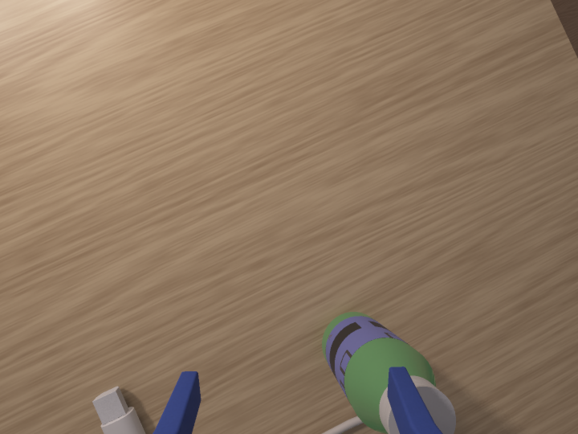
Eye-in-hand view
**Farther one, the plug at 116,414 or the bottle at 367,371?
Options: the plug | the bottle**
the plug

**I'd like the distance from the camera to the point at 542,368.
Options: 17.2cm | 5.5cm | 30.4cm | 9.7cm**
30.4cm

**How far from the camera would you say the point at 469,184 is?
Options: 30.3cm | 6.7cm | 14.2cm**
30.3cm

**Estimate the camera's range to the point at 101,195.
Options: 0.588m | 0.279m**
0.279m

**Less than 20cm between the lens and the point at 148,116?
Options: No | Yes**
No

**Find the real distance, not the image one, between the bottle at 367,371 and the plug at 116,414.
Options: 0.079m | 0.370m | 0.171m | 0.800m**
0.171m

